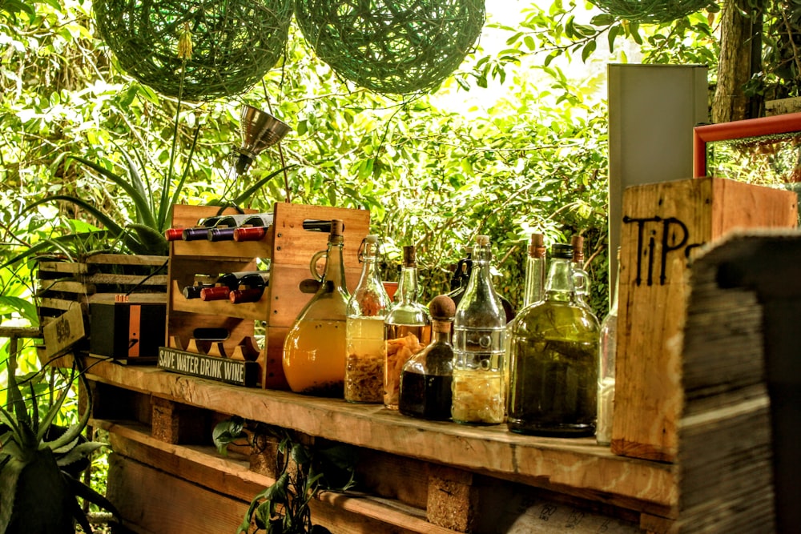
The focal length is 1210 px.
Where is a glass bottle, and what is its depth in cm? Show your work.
Location: (608, 366)
Endpoints: (601, 444), (617, 249)
Size in the image = √((617 − 601)² + (444 − 249)²) = 196 px
True size ≈ 30.9 cm
Distance = focal length × true size / size in the image = 1210 × 30.9 / 196 = 190.8 cm
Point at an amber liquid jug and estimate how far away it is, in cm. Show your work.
Location: (320, 330)
Endpoints: (309, 394), (340, 221)
Size in the image = √((340 − 309)² + (394 − 221)²) = 176 px
True size ≈ 36.3 cm
Distance = focal length × true size / size in the image = 1210 × 36.3 / 176 = 249.6 cm
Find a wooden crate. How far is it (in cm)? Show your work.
Location: (665, 293)
Endpoints: (619, 454), (708, 178)
Size in the image = √((708 − 619)² + (454 − 178)²) = 290 px
True size ≈ 41.8 cm
Distance = focal length × true size / size in the image = 1210 × 41.8 / 290 = 174.4 cm
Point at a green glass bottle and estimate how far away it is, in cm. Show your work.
Location: (555, 359)
Endpoints: (550, 435), (561, 245)
Size in the image = √((561 − 550)² + (435 − 245)²) = 190 px
True size ≈ 31.5 cm
Distance = focal length × true size / size in the image = 1210 × 31.5 / 190 = 200.6 cm
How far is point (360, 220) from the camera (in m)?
2.74
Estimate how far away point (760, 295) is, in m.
0.97
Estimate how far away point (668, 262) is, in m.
1.74
